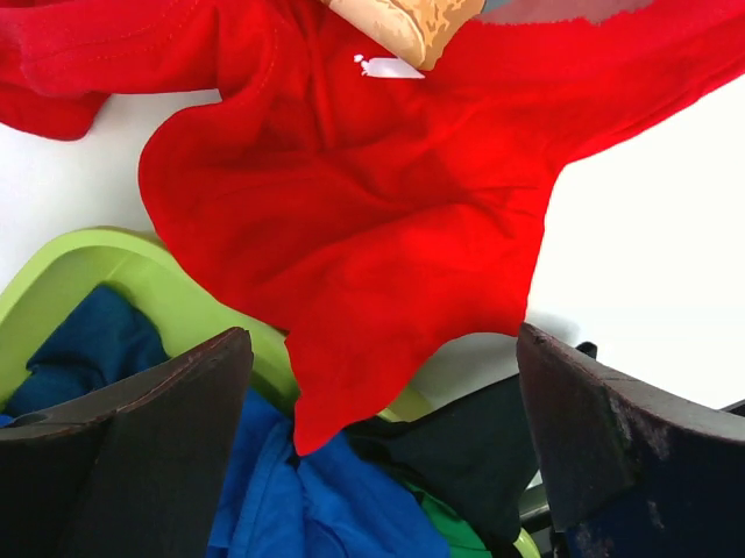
The gripper backs away from the red cloth at x=361, y=212 by moving to the right.
Considering only the image's vertical axis, the way the lime-green cloth at x=440, y=517 lies from the red cloth at x=361, y=212 is down.
From the lime-green cloth at x=440, y=517, the jaws are off to the left as seen in the photo.
